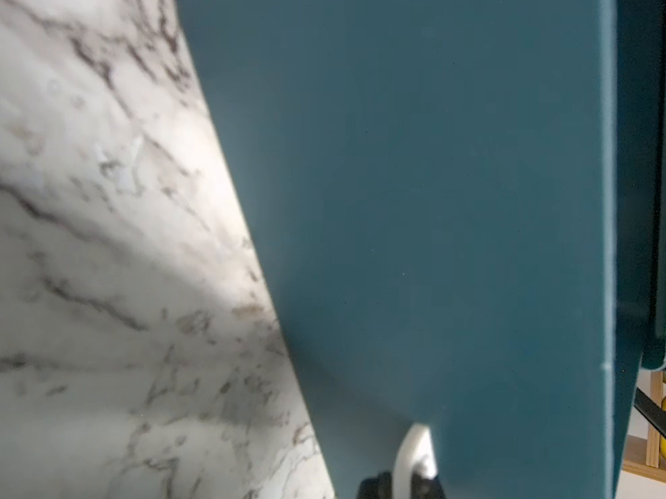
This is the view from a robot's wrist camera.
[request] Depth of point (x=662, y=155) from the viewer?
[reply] 16.6 cm.
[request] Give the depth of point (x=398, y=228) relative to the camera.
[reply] 7.4 cm.
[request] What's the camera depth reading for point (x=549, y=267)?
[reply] 6.1 cm.
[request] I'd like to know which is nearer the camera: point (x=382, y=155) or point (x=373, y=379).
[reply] Point (x=382, y=155).
